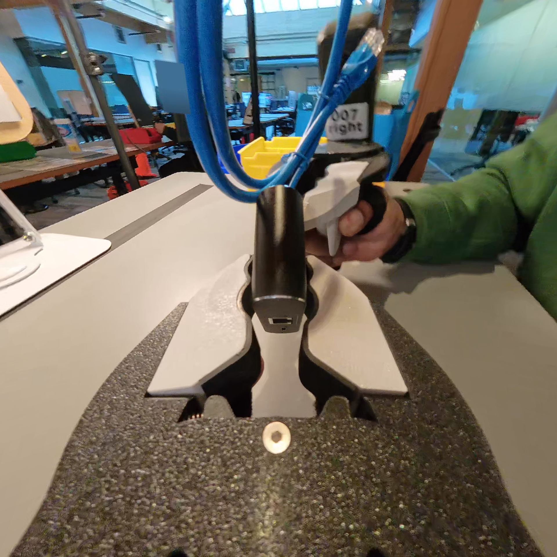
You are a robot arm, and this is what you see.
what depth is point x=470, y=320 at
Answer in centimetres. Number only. 24.2
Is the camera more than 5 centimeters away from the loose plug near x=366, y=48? Yes
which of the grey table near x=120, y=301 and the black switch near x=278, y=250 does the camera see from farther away grey table
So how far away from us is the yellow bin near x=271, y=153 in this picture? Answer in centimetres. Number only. 45.6
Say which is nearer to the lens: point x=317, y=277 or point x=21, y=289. point x=317, y=277
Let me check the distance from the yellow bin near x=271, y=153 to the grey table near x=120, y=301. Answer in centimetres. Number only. 36.8
